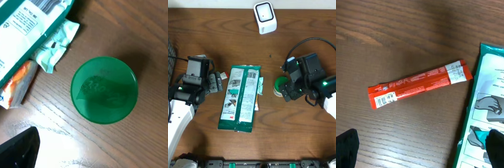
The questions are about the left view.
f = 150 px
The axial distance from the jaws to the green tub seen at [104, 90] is 4.8 centimeters.
